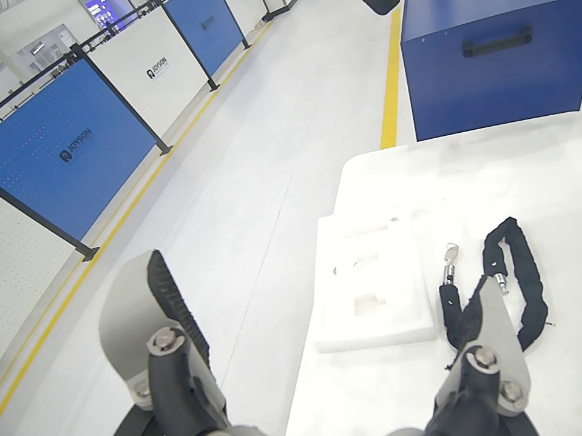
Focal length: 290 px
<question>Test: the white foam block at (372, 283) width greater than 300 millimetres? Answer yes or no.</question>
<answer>No.</answer>
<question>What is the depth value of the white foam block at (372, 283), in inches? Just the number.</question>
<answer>20.7</answer>
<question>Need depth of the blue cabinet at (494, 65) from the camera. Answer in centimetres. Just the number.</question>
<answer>64.9</answer>
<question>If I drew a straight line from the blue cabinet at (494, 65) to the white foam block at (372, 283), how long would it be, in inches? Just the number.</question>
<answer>23.6</answer>
